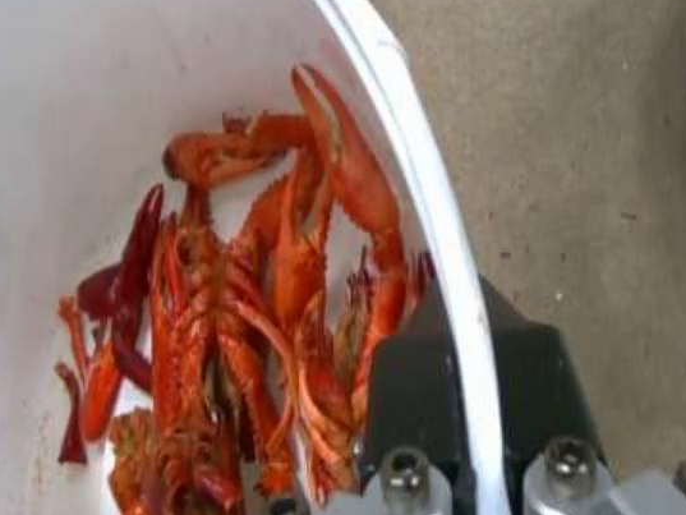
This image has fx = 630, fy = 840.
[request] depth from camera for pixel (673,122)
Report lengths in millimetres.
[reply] 724 millimeters
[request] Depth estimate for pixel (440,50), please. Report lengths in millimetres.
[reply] 898 millimeters
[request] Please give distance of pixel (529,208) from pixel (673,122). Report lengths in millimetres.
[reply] 190 millimeters
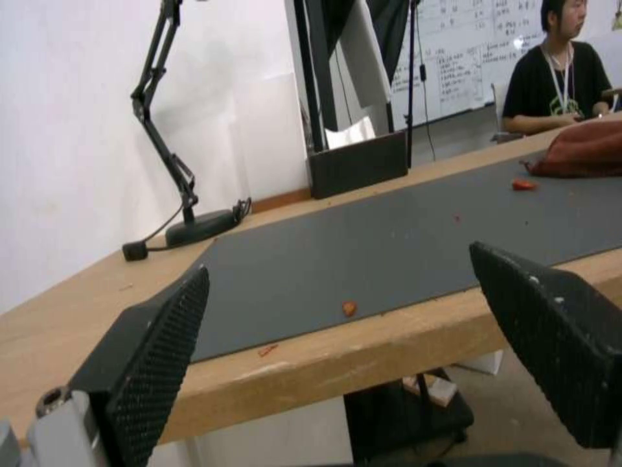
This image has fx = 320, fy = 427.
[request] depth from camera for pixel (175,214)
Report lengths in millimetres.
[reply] 765 millimeters
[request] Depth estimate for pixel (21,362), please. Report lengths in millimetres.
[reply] 317 millimeters
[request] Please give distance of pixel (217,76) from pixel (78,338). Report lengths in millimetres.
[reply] 548 millimeters
